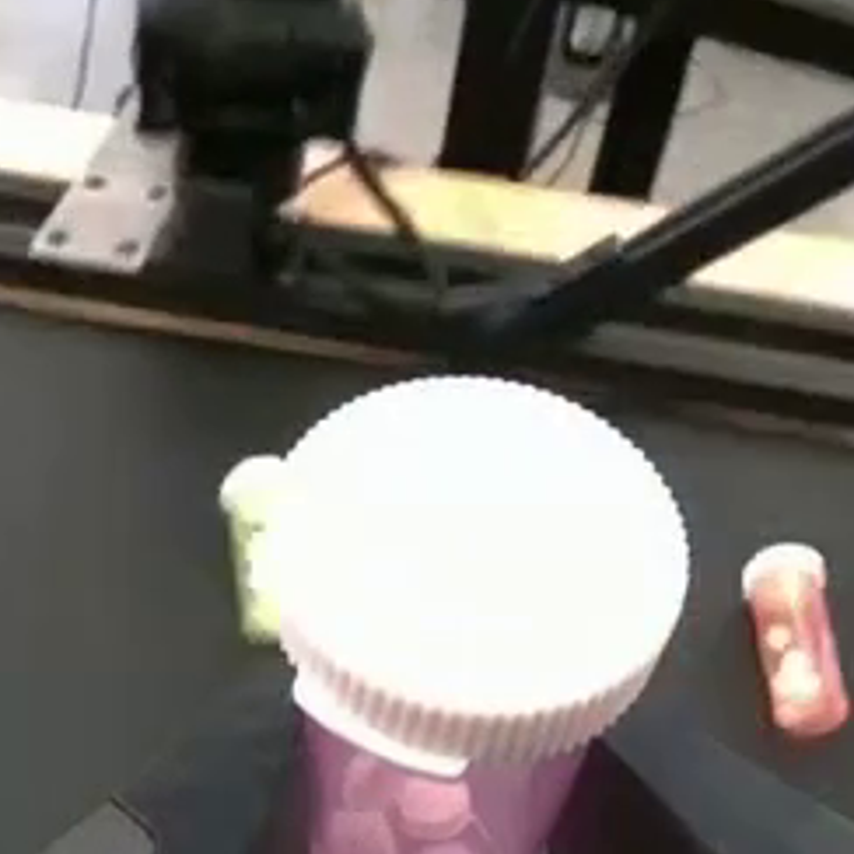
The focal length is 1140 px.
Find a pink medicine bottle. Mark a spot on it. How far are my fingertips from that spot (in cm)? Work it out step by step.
Where the fingertips would meet: at (422, 727), depth ≈ 11.0 cm
Pink medicine bottle: at (474, 537), depth ≈ 7.1 cm
Forward = object depth − fingertip depth = 7.1 − 11.0 = -3.9 cm
Right of the fingertips ≈ 0.0 cm
Down from the fingertips ≈ -1.9 cm
Straight-line distance = √(forward² + right² + down²) = √((-3.9)² + 0.0² + (-1.9)²) = 4.3 cm
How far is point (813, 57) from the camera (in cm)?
76.0
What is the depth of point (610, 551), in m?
0.070
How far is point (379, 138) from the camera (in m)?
2.549
